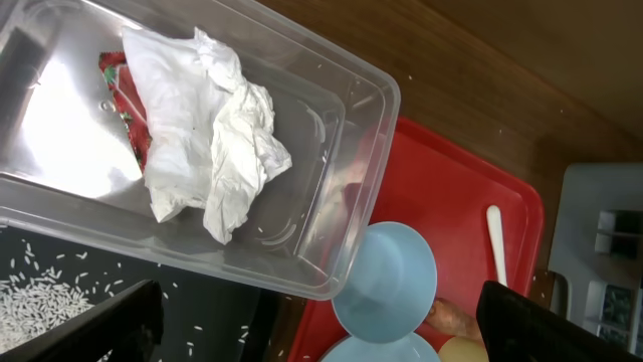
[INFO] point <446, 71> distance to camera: 41.1 centimeters
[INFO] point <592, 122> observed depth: 50.8 centimeters
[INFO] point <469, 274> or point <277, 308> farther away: point <469, 274>
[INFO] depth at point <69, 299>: 26.8 centimeters
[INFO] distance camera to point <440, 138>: 39.3 centimeters
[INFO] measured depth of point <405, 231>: 35.2 centimeters
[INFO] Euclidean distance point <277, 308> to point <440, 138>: 26.8 centimeters
